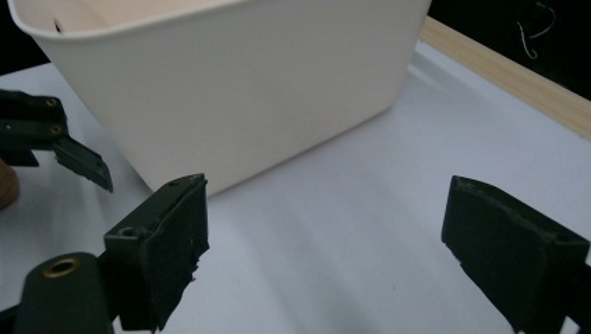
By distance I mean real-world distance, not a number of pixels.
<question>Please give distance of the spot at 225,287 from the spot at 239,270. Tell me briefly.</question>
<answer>Roughly 1.4 centimeters in a straight line.</answer>
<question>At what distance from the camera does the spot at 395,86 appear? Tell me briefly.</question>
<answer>That's 27.0 centimeters.</answer>
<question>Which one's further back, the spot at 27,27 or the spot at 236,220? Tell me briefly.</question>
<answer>The spot at 236,220, I'd say.</answer>
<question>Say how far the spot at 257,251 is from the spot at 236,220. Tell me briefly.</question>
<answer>Straight line: 3.1 centimeters.</answer>
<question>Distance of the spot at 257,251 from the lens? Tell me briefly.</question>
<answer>Depth: 22.1 centimeters.</answer>
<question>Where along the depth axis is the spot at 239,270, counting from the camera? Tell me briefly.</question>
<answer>The spot at 239,270 sits about 21.2 centimeters away.</answer>
